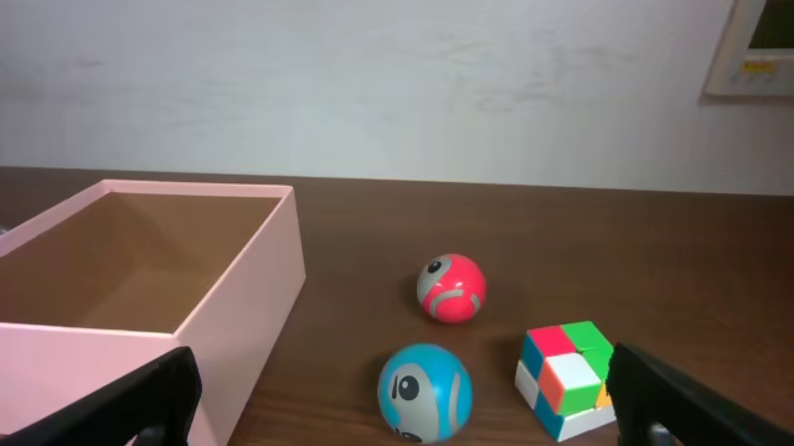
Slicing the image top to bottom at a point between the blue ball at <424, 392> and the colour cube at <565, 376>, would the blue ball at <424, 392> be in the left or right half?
left
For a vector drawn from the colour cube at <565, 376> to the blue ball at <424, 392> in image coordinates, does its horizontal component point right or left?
left
